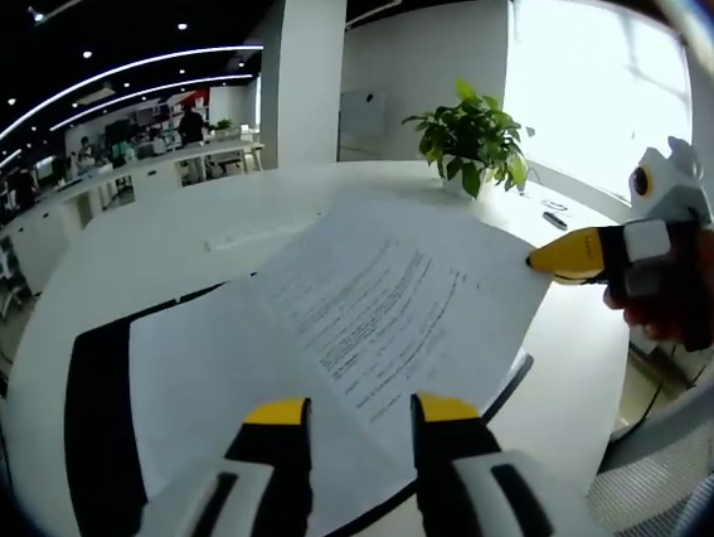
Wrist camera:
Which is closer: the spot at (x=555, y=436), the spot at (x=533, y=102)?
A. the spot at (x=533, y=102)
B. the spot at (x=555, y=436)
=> B
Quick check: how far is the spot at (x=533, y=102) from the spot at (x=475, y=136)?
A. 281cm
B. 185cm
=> B
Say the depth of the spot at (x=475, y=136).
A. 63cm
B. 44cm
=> A
